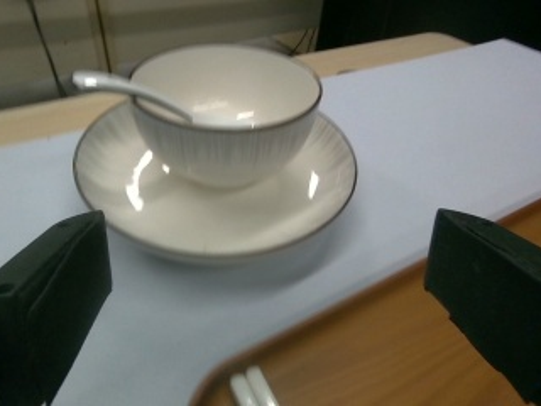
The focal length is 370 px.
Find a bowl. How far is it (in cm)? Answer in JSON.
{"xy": [249, 90], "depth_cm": 26.5}
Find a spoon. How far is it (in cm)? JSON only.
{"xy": [88, 80], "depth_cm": 18.6}
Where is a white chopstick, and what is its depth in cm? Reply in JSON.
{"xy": [256, 388], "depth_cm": 15.6}
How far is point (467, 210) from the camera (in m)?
0.255
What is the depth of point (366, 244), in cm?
22.8
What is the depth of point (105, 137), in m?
0.257
